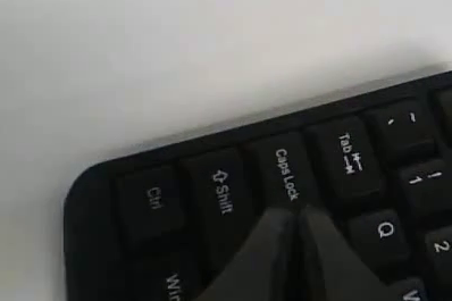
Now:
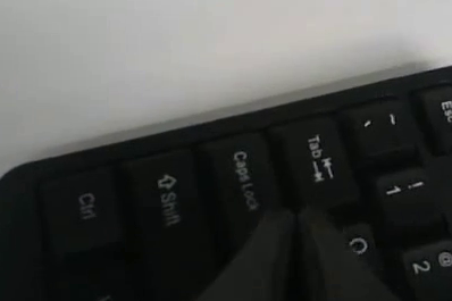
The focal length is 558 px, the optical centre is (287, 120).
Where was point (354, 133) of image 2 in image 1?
[379, 130]
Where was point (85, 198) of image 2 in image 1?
[153, 191]
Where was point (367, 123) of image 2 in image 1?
[390, 121]
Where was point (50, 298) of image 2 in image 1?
[126, 276]
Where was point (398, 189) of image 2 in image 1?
[419, 178]
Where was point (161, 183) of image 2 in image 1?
[215, 177]
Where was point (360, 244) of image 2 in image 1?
[388, 227]
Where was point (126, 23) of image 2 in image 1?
[175, 37]
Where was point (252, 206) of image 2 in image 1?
[293, 195]
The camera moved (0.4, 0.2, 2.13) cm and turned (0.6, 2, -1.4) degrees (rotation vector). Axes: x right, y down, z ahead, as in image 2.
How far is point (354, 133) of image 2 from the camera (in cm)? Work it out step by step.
Match in image 1: (379, 130)
Lens distortion: small
Corrected for the turn = (379, 130) rotated by (-0.6, -2, 1.4) degrees = (359, 138)
Disparity in x = 359 − 354 = 5 px, too small to triangulate
Depth by eye ≈ 14.6 cm
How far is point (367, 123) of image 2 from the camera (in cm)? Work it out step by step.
Match in image 1: (390, 121)
Lens distortion: small
Corrected for the turn = (390, 121) rotated by (-0.6, -2, 1.4) degrees = (370, 129)
Disparity in y = 129 − 123 = 6 px, too small to triangulate
Depth by eye ≈ 14.7 cm
